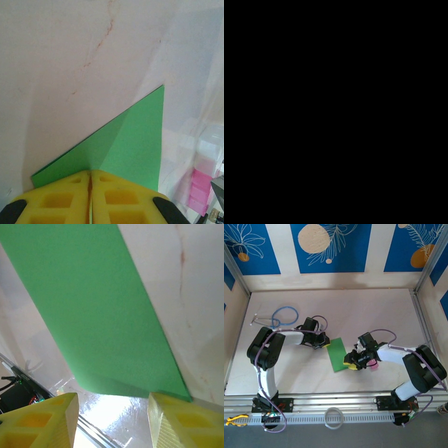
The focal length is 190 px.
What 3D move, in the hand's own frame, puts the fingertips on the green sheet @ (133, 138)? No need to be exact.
About 3 centimetres right, 1 centimetre up and 3 centimetres forward.
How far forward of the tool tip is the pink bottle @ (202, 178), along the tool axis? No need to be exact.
That'd be 11 centimetres.
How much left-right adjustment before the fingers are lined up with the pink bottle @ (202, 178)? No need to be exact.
15 centimetres right, approximately.
